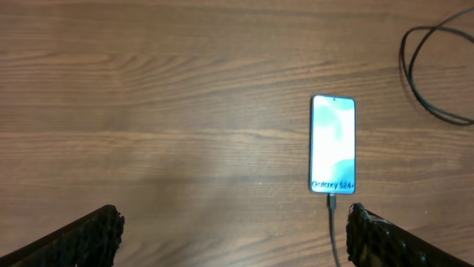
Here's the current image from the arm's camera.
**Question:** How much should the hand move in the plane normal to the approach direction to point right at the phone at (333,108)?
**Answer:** right 16.0 centimetres, down 6.6 centimetres

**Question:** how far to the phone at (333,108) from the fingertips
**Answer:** 35.2 centimetres

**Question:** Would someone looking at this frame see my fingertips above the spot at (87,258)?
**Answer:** yes

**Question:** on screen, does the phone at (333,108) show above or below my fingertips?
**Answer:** above

